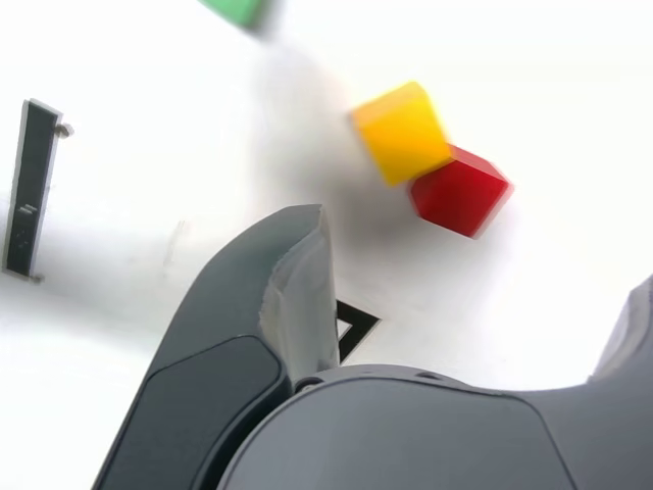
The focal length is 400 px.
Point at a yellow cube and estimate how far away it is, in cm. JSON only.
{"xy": [398, 125], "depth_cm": 20.8}
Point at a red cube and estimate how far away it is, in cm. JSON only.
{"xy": [461, 194], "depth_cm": 22.8}
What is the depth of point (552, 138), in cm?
25.0
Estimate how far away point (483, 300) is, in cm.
32.2
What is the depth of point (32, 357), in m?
0.367
